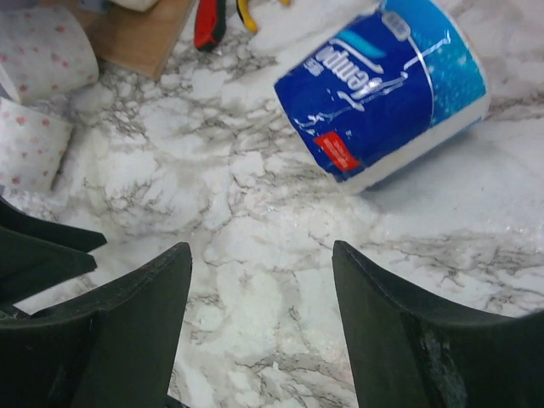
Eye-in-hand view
Input: closer one? the spot at pixel <158, 33> / the spot at pixel <151, 300>
1) the spot at pixel <151, 300> 2) the spot at pixel <158, 33>
Output: 1)
Input: What is the depth value of the spot at pixel <77, 235>?
1) 229 mm 2) 543 mm 3) 352 mm 4) 148 mm
Output: 3)
Input: Any idea how far the spot at pixel <135, 163> is from the spot at pixel <49, 102>?
1) 170 mm 2) 291 mm 3) 497 mm 4) 848 mm
Output: 2)
Input: How much further from the camera does the spot at pixel <49, 102> appear to be than the spot at pixel <135, 163>?
1) 259 mm 2) 80 mm 3) 45 mm 4) 144 mm
Output: 4)
Input: Give the 3D distance separating the spot at pixel <146, 144> and the spot at pixel <158, 33>.
1) 307 mm 2) 157 mm
Output: 2)
Input: What's the z-distance of the spot at pixel <118, 112> from the camera?
1) 1977 mm 2) 3973 mm 3) 490 mm 4) 984 mm
Output: 3)
Input: Can you measure the spot at pixel <151, 300> to the spot at pixel <118, 112>?
1) 679 mm 2) 466 mm
Output: 2)
Input: the depth at the spot at pixel <146, 144>?
1) 689 mm 2) 289 mm 3) 446 mm
Output: 3)
